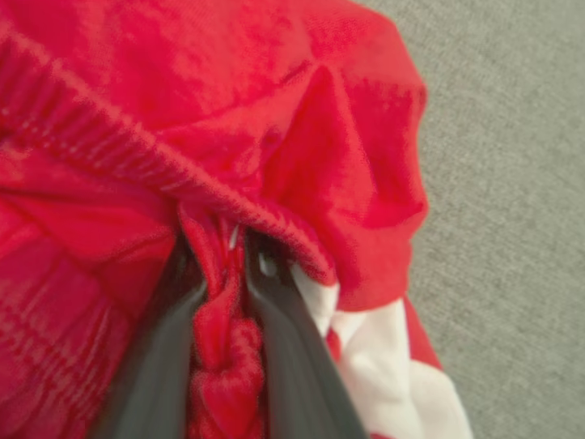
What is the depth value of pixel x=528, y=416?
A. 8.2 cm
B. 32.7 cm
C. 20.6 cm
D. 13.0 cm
A
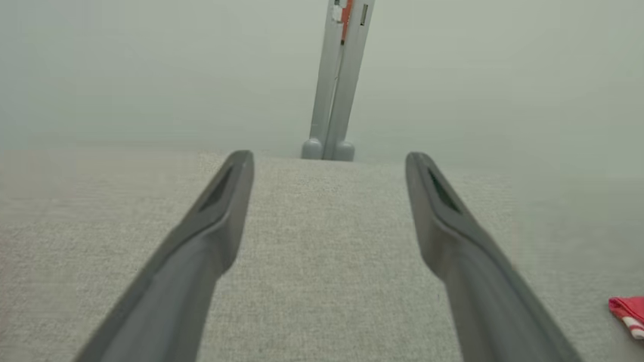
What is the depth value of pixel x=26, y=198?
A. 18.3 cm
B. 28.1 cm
B
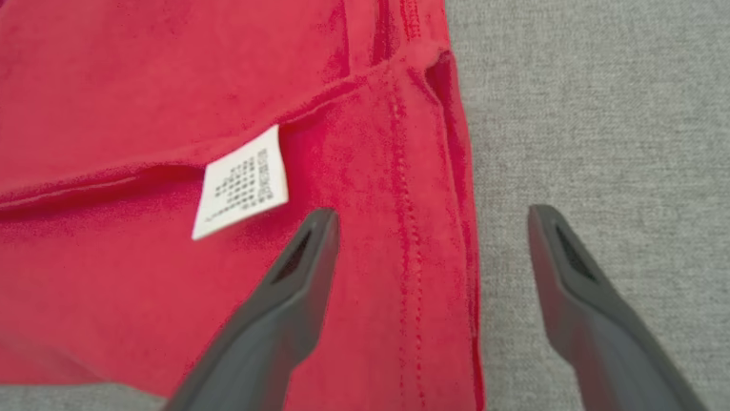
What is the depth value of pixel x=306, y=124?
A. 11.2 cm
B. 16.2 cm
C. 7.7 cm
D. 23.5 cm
B
